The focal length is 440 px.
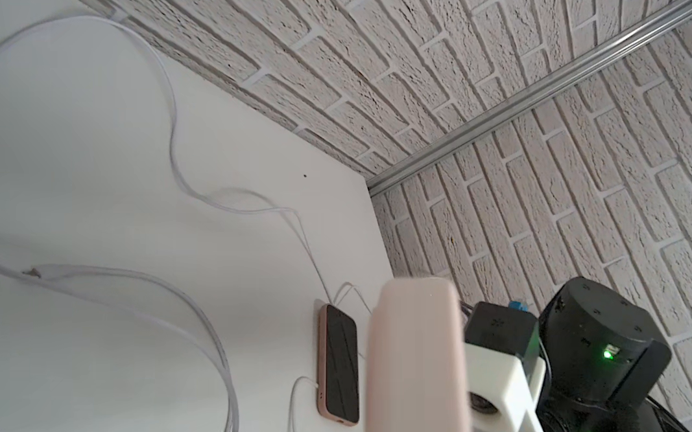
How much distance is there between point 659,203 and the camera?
0.68 meters

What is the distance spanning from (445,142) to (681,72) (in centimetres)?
44.0

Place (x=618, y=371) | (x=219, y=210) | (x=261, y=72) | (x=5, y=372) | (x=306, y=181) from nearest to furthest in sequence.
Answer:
(x=618, y=371) → (x=5, y=372) → (x=219, y=210) → (x=261, y=72) → (x=306, y=181)

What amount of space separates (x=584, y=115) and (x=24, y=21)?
802mm

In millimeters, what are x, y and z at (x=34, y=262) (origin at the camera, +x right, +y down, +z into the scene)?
(-223, 33, 361)

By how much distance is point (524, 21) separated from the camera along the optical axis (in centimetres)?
67.7

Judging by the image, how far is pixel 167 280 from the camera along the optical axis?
0.44 metres

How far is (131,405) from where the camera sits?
364mm

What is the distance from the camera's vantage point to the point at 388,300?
0.08m

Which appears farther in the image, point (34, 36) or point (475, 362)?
point (34, 36)

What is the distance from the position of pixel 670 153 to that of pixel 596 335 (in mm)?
641

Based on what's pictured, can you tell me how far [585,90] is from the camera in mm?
784

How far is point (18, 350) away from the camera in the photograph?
1.068 ft

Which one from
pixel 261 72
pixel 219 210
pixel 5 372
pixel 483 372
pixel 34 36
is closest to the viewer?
pixel 483 372

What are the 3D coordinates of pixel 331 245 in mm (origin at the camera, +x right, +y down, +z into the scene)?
(-19, 47, 717)

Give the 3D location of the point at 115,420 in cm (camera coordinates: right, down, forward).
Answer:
(-16.8, 14.4, 35.1)

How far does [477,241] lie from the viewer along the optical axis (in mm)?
846

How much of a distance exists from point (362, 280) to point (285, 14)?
0.40 meters

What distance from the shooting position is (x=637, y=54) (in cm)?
74.5

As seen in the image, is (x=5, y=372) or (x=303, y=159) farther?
(x=303, y=159)

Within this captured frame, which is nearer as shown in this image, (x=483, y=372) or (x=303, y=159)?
(x=483, y=372)

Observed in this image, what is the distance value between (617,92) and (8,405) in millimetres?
902

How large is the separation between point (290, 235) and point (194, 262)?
0.18 metres
